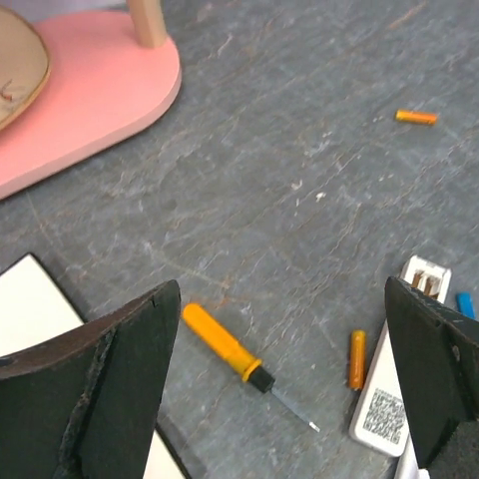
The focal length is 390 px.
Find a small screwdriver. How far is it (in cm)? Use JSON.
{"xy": [200, 321], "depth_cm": 29.2}
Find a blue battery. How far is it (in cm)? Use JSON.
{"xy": [464, 299], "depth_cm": 32.2}
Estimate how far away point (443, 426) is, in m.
0.10
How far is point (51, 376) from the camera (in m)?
0.07
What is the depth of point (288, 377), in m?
0.29
